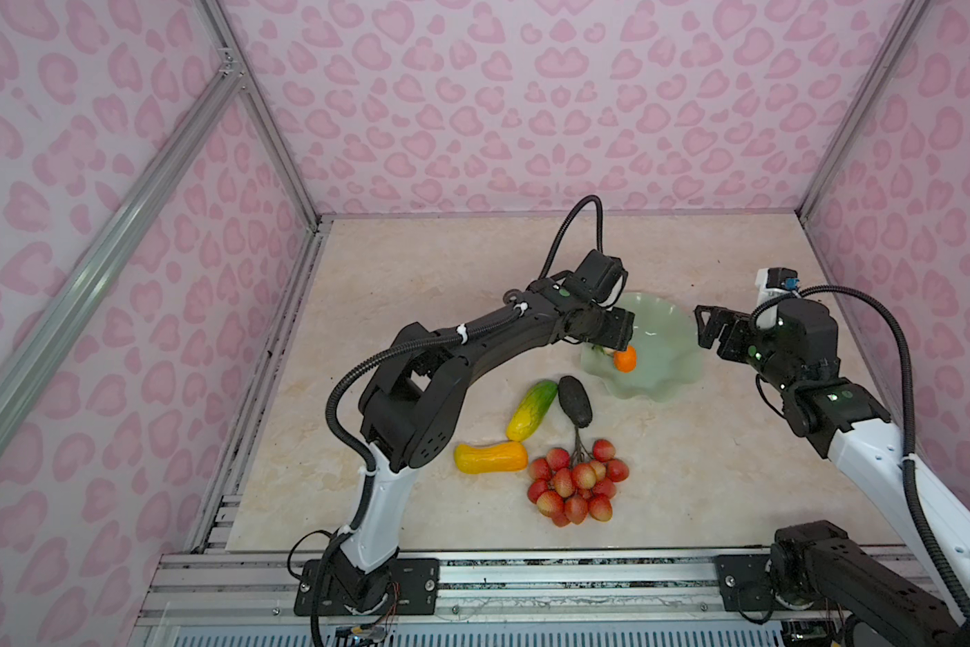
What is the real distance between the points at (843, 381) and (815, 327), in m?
0.090
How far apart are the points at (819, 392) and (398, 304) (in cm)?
78.4
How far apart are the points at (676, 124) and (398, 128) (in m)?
0.586
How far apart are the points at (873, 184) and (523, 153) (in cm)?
72.0
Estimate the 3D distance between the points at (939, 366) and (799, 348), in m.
0.473
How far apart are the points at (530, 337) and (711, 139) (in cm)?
71.1
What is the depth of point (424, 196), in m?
1.236
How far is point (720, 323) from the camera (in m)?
0.739
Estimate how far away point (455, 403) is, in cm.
53.0
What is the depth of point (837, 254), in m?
1.170
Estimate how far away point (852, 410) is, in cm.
56.3
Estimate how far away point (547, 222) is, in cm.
122.6
